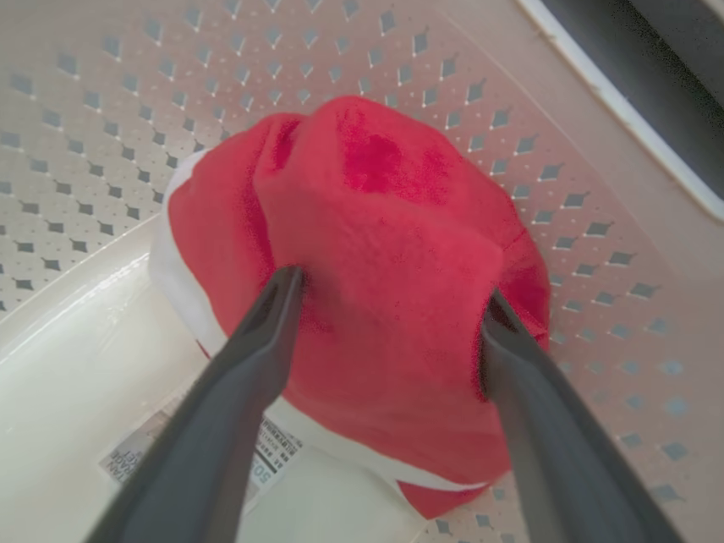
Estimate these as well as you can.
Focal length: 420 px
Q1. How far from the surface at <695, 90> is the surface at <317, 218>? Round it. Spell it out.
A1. Thirty-one centimetres

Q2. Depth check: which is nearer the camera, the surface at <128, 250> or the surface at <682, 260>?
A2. The surface at <682, 260>

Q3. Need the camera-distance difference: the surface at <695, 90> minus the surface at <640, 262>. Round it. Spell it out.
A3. Fourteen centimetres

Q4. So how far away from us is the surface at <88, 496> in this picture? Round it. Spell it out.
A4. Nineteen centimetres

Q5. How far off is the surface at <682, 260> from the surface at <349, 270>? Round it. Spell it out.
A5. Nine centimetres

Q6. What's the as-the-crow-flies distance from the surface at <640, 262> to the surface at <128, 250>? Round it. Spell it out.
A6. Twenty-one centimetres

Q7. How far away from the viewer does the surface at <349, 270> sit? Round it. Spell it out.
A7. Ten centimetres

